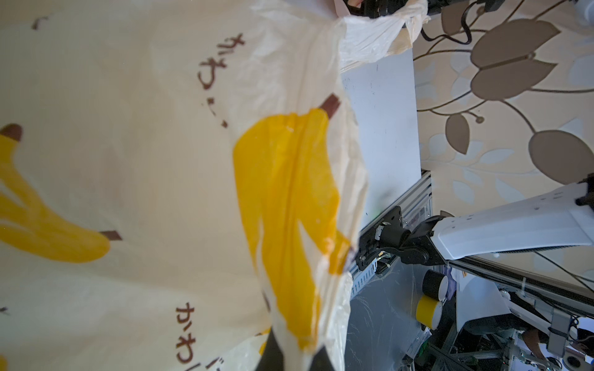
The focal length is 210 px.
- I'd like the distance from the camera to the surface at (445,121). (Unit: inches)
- around 23.8 in
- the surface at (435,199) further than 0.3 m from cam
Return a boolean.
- true
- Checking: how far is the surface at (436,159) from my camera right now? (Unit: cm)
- around 65.8 cm
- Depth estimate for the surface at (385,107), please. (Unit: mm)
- around 498 mm
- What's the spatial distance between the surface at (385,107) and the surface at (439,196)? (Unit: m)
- around 0.390 m
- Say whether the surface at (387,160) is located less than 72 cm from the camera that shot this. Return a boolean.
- true
